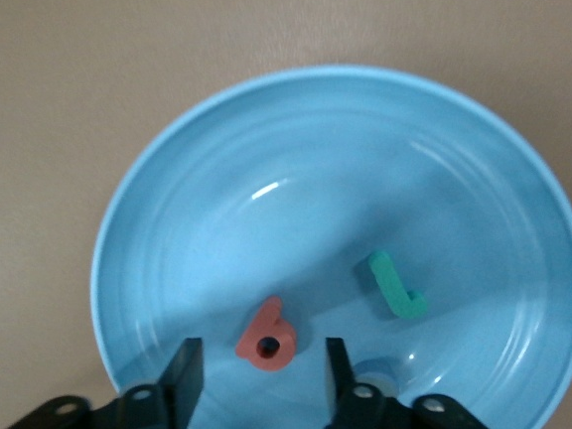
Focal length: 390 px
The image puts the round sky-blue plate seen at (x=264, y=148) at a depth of 15.5 cm.
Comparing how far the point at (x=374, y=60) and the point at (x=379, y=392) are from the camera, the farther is the point at (x=374, y=60).
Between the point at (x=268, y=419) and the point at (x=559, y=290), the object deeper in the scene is the point at (x=268, y=419).
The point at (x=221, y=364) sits 17.9 cm from the camera.
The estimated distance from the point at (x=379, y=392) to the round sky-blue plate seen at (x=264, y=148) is 9.7 cm.
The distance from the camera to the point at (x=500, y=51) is 14.9 cm.
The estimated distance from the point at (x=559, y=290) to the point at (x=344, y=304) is 8.5 cm.
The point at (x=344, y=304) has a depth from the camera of 17.1 cm.
